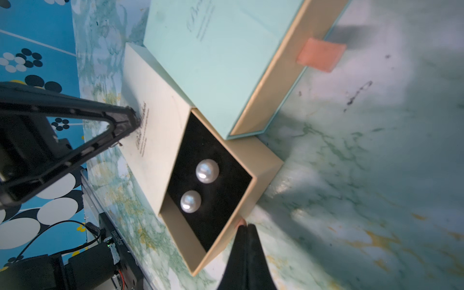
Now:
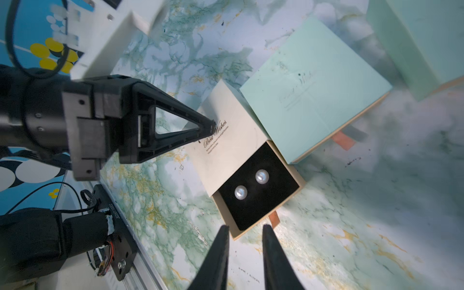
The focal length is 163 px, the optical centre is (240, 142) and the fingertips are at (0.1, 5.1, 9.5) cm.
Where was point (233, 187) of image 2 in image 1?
[180, 196]
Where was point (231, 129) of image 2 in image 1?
[152, 112]
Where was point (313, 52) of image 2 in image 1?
out of view
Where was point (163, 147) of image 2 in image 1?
[55, 168]
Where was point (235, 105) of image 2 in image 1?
[146, 72]
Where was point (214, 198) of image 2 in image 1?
[163, 216]
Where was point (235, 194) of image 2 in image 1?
[182, 207]
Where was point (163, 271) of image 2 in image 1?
out of view
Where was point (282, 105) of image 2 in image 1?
[193, 34]
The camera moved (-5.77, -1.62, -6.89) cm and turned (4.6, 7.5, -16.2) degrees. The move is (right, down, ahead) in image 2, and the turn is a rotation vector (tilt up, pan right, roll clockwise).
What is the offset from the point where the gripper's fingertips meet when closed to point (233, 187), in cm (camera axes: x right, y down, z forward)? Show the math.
Same point in image 1: (180, 196)
Lens distortion: small
Without the rotation = (180, 196) rotated by (-4.6, -7.5, 16.2) degrees = (136, 191)
Disparity in x = 136 − 233 = -97 px
Pixels from centre = 136 − 240 = -104 px
Depth = (focal length × move right − pixels from centre × move ahead) / disparity = (163 × (-5.77) − (-104) × (-6.89)) / (-97) = (-940.51 − 716.56) / (-97) = -1657.07 / (-97) = 17.1 cm
Right of the camera ≈ -0.7 cm
Down from the camera ≈ 4.5 cm
Offset = (right, down, depth) − fingertips = (-0.7, 4.5, 17.1) − (0.1, 5.1, 9.5) = (-0.8, -0.6, 7.6) cm
Would the fingertips close on that exact spot? no
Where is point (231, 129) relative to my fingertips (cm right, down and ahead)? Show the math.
Same point in image 1: (152, 112)
Lens distortion: small
Without the rotation = (152, 112) rotated by (-4.6, -7.5, 16.2) degrees = (136, 96)
Disparity in x = 136 − 231 = -95 px
Pixels from centre = 136 − 240 = -104 px
Depth = (focal length × move right − pixels from centre × move ahead) / disparity = (163 × (-5.77) − (-104) × (-6.89)) / (-95) = (-940.51 − 716.56) / (-95) = -1657.07 / (-95) = 17.4 cm
Right of the camera = (x − centre x) × depth / focal length = (231 − 240) × 17.4 / 163 = -1.0 cm
Down from the camera = (y − centre y) × depth / focal length = (129 − 142) × 17.4 / 163 = -1.4 cm
Offset = (right, down, depth) − fingertips = (-1.0, -1.4, 17.4) − (0.1, 5.1, 9.5) = (-1.1, -6.5, 7.9) cm
Would the fingertips close on that exact spot? no
